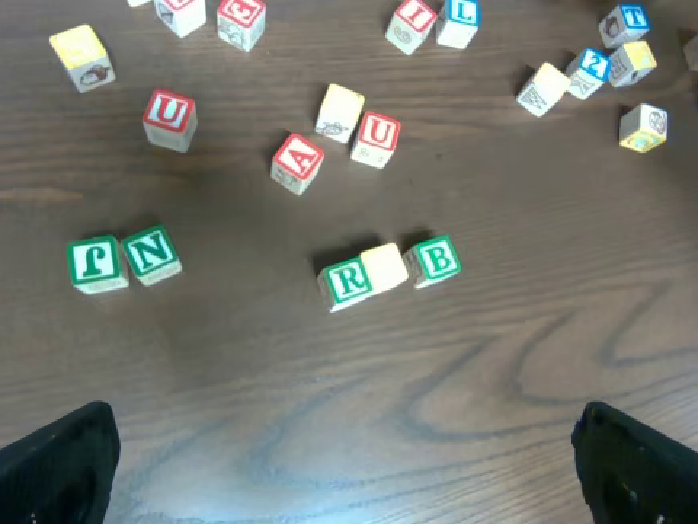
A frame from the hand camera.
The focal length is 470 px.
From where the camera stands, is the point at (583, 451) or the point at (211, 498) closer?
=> Looks like the point at (583, 451).
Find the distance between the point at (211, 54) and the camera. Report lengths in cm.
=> The point at (211, 54) sits about 39.5 centimetres away.
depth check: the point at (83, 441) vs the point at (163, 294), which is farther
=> I think the point at (163, 294).
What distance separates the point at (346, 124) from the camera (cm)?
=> Estimated at 37.6 centimetres.
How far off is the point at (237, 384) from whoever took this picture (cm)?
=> I'd estimate 33.5 centimetres.
